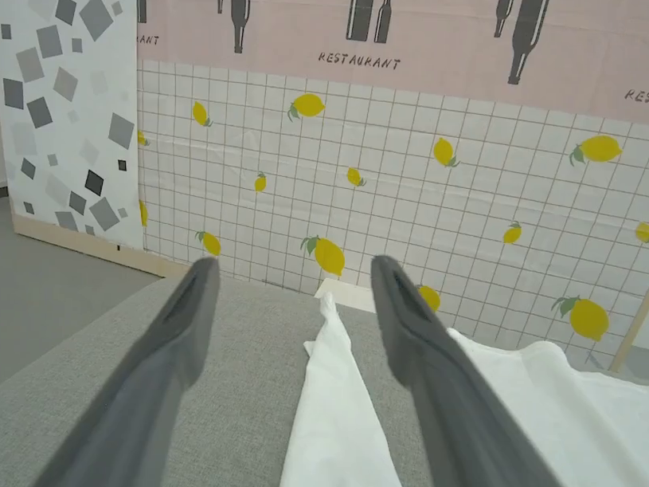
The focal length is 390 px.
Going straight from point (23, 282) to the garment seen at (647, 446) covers 137.4 cm.
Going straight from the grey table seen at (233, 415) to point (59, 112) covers 118.5 cm.
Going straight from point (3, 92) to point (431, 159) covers 126.8 cm.
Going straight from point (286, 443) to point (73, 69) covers 118.4 cm.
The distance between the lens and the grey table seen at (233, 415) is 29.3 cm.
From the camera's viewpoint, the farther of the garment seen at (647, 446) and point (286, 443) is the garment seen at (647, 446).
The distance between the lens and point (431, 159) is 89.7 cm.
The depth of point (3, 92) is 108.4 cm.
